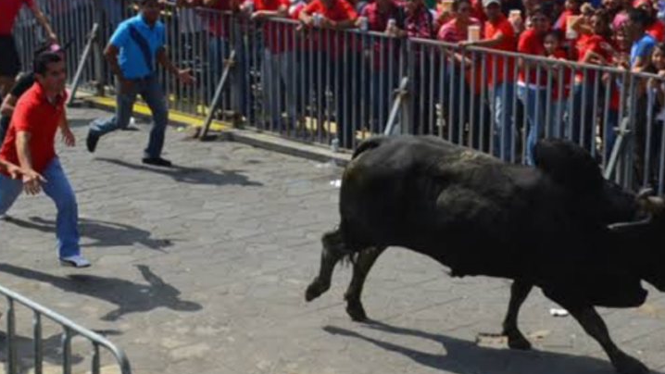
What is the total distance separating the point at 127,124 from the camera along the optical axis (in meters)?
14.0

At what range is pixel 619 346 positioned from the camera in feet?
29.6

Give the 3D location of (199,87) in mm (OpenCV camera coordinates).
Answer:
(-1487, -1114, 15931)

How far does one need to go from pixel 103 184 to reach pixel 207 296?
365 cm

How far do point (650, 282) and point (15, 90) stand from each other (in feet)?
17.9

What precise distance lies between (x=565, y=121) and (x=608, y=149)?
0.50m

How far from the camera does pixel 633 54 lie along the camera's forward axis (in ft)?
40.3

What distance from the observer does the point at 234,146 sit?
15060 millimetres

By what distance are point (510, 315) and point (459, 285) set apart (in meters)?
1.41

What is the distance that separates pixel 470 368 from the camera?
28.3 ft

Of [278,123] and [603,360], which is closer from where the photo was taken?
[603,360]

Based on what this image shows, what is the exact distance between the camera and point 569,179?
8.36 metres

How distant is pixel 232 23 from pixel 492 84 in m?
3.65

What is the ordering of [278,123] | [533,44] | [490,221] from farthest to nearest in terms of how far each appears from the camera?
[278,123] → [533,44] → [490,221]

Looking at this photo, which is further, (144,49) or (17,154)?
(144,49)

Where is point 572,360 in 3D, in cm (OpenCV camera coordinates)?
(149, 108, 878)

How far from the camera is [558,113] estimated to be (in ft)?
40.4

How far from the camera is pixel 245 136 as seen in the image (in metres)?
15.2

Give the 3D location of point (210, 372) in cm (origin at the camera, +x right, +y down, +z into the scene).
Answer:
(-73, 112, 853)

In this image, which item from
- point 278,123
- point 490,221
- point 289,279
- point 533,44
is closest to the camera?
point 490,221

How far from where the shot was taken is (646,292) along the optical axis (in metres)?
8.64

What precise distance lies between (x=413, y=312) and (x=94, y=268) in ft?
8.39
